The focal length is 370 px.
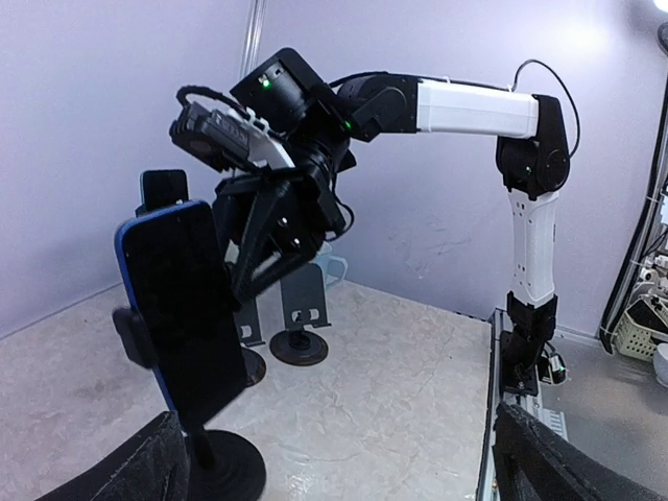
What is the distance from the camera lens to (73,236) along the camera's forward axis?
0.558 meters

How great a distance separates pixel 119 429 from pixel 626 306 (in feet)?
3.220

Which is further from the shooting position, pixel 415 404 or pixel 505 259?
pixel 505 259

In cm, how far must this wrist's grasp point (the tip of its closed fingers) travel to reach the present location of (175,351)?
14.4

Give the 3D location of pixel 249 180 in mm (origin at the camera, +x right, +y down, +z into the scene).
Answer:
(-66, -55, 277)

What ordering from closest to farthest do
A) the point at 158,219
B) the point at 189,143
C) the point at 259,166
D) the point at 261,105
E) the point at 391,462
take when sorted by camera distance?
the point at 158,219
the point at 189,143
the point at 259,166
the point at 261,105
the point at 391,462

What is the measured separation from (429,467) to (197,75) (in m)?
0.864

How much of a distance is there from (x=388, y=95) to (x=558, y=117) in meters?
0.246

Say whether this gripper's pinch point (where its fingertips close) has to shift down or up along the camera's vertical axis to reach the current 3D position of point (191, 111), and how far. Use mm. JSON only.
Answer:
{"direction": "up", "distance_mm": 139}

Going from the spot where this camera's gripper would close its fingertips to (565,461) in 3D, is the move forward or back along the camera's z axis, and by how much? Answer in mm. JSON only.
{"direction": "back", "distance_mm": 35}

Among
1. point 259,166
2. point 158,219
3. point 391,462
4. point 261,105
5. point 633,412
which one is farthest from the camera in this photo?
point 633,412

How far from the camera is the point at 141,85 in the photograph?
1.987 feet

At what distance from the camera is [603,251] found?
67.6cm

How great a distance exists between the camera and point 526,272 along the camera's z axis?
0.502 meters

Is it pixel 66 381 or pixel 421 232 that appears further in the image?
pixel 421 232

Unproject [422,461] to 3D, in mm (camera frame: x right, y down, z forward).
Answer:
(106, 256, 390)

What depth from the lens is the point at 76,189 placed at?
0.541 meters

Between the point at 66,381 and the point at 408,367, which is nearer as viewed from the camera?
the point at 66,381

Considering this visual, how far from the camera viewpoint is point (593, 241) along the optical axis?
68.2 cm

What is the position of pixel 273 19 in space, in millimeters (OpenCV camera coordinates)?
(-159, -602, 820)

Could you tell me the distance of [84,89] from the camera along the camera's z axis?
491 millimetres

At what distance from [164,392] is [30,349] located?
1.423 ft

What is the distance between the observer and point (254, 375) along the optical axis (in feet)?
1.620

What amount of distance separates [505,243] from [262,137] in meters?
0.684

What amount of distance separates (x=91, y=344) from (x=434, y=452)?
521 millimetres

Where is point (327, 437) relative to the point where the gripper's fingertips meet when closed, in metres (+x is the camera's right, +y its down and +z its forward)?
(-0.011, 0.178, 0.319)

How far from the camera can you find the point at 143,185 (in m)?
0.433
